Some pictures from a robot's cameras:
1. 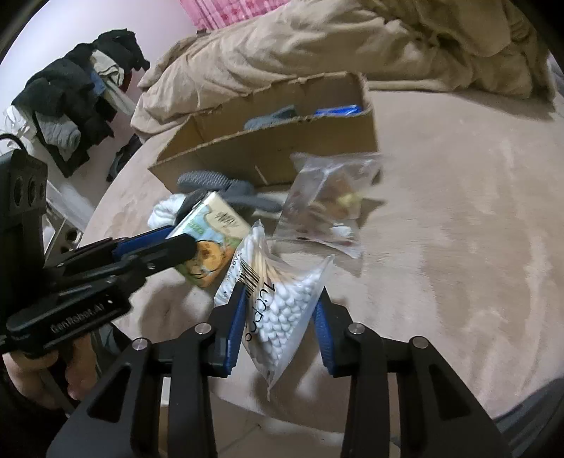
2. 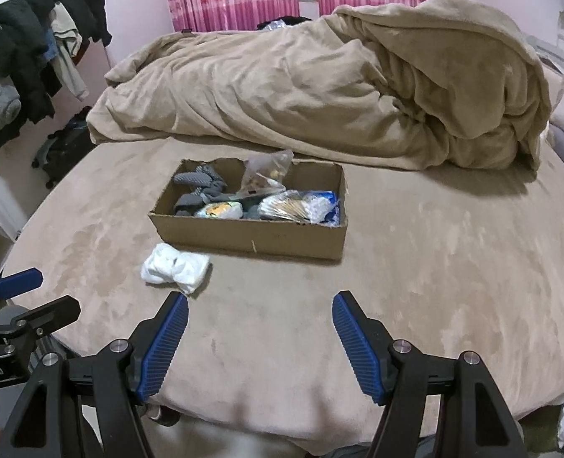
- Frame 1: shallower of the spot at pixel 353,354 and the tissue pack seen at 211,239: spot at pixel 353,354
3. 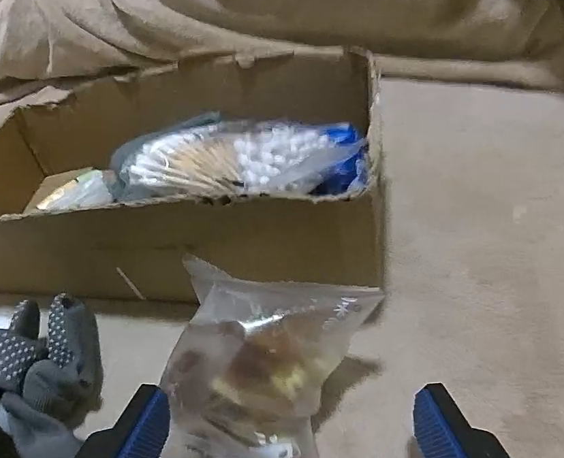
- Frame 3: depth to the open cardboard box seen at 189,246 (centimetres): 15.7
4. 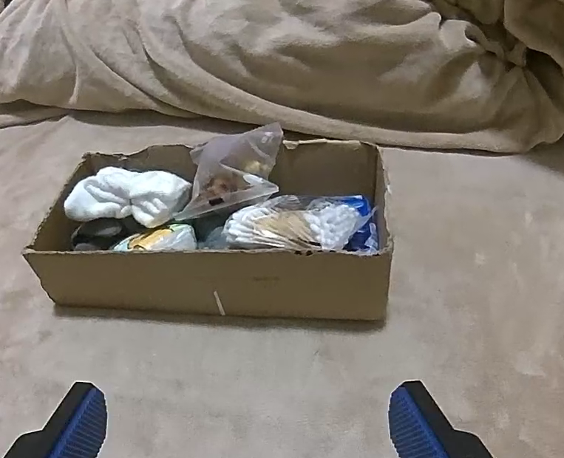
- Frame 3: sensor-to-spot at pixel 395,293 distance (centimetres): 18.3
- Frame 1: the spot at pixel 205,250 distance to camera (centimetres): 15.5
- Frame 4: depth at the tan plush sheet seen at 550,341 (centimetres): 27.7
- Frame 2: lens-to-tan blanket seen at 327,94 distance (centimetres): 39.9
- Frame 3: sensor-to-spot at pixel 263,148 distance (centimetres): 15.7
